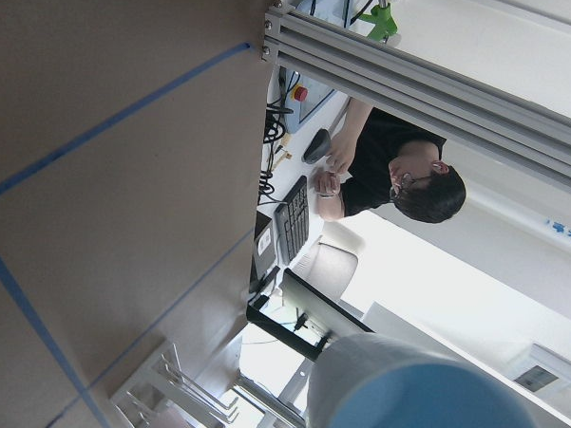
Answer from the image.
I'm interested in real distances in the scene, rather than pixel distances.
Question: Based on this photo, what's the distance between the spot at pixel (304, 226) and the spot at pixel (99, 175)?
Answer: about 111.3 centimeters

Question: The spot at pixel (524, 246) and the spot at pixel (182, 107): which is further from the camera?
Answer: the spot at pixel (524, 246)

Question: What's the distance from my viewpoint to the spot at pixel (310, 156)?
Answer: about 119.5 centimeters

